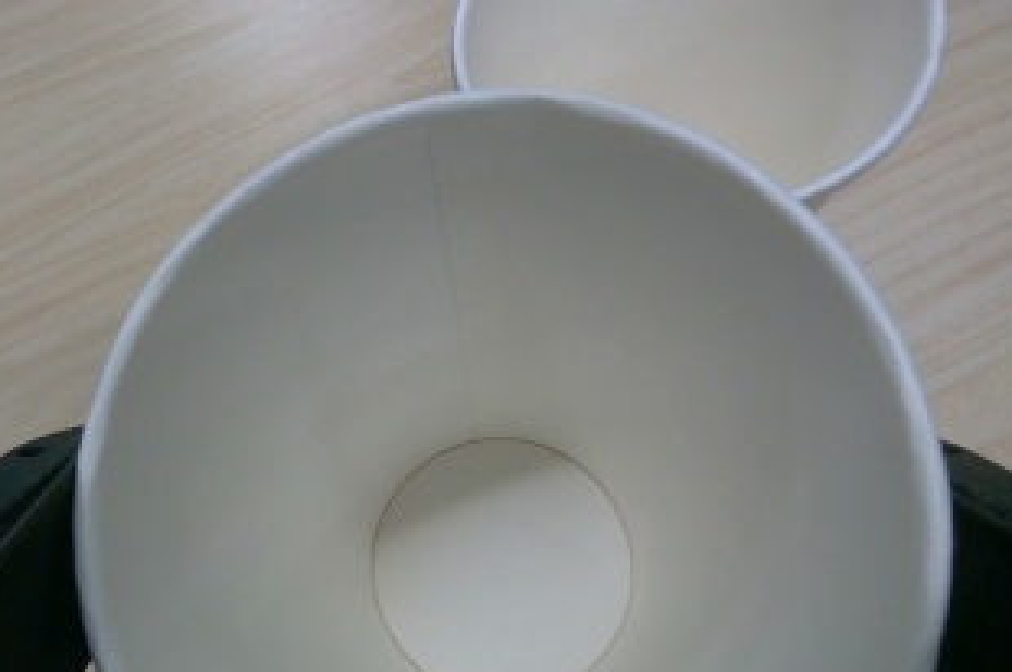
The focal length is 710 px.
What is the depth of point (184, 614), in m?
0.078
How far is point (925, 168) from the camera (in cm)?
19.0
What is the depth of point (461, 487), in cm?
16.9
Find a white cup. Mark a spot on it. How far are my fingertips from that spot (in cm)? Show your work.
Where the fingertips would meet: at (477, 439), depth ≈ 11.4 cm
White cup: at (510, 481), depth ≈ 16.8 cm
Forward = object depth − fingertip depth = 16.8 − 11.4 = 5.4 cm
Right of the fingertips ≈ 1.3 cm
Down from the fingertips ≈ 1.4 cm
Distance = √(forward² + right² + down²) = √(5.4² + 1.3² + 1.4²) = 5.7 cm
